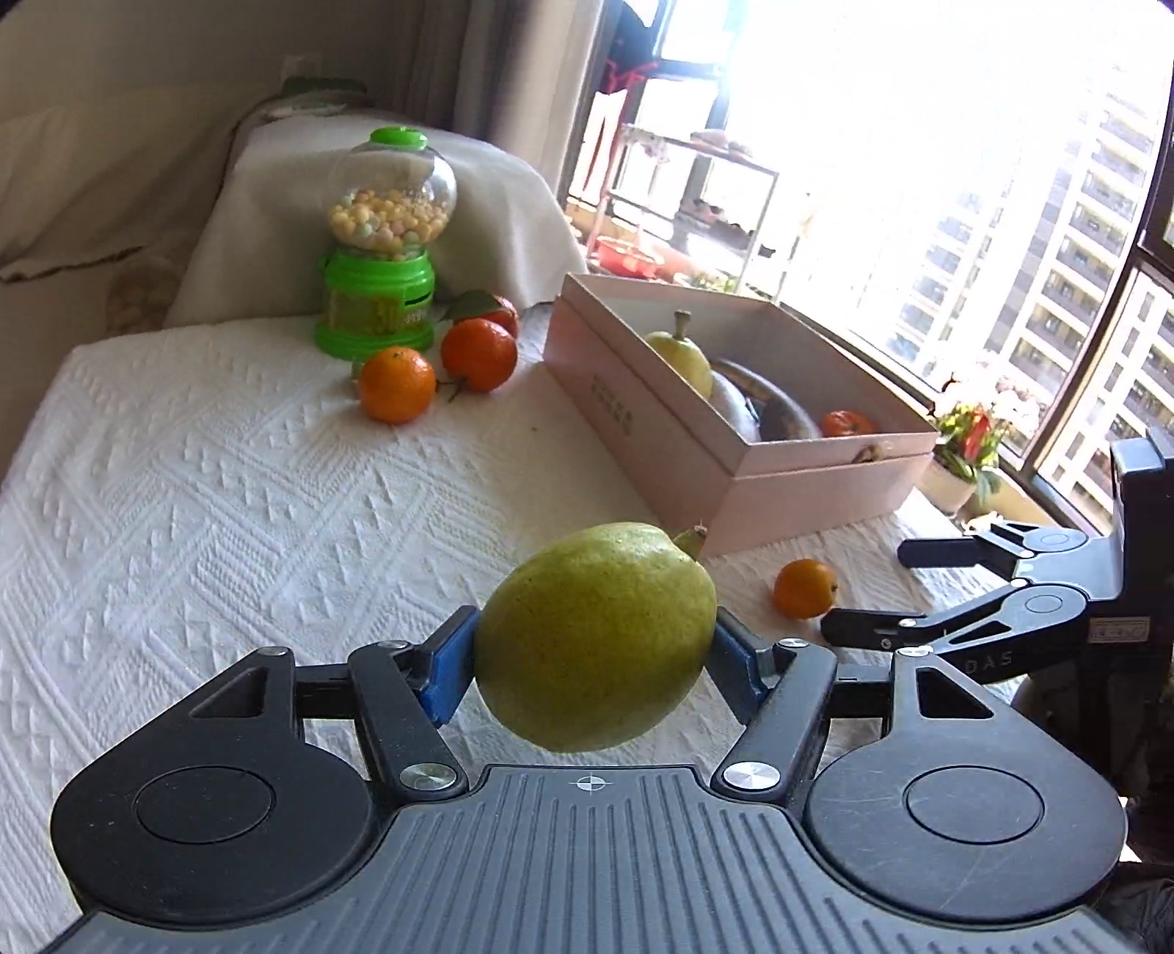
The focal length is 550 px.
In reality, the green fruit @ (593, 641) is 57 millimetres wide.
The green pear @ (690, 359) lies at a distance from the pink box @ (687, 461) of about 78 millimetres.
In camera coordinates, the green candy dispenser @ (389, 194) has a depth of 284 millimetres.
